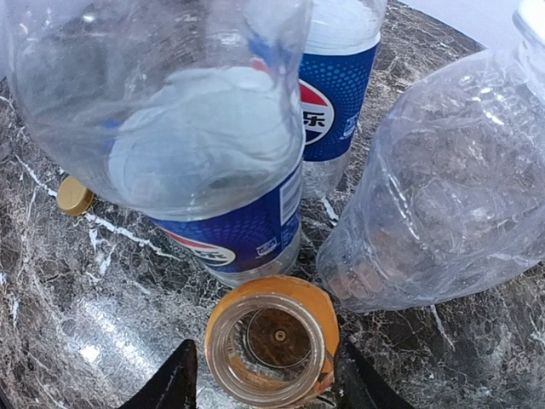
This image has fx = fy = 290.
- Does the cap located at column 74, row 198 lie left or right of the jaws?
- left
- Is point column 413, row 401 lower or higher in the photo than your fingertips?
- lower
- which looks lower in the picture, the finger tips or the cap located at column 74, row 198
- the finger tips
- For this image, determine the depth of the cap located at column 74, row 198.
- approximately 228 millimetres
